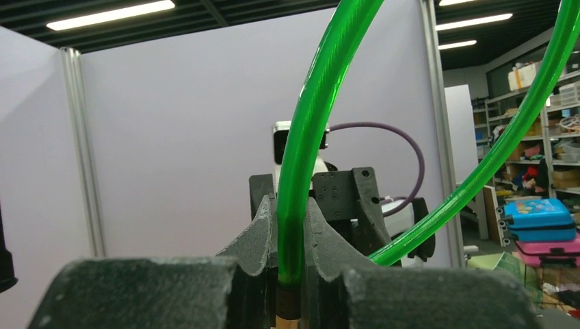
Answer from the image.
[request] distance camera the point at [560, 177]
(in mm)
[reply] Maybe 4009 mm.
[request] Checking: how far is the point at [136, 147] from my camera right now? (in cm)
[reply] 86.5 cm from the camera.
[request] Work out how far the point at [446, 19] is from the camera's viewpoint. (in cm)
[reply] 362.9 cm from the camera.
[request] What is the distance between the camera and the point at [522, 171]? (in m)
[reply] Roughly 4.517 m.
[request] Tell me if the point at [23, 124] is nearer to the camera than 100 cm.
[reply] Yes.
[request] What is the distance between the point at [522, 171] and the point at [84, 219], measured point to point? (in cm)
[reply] Just about 551.1 cm.
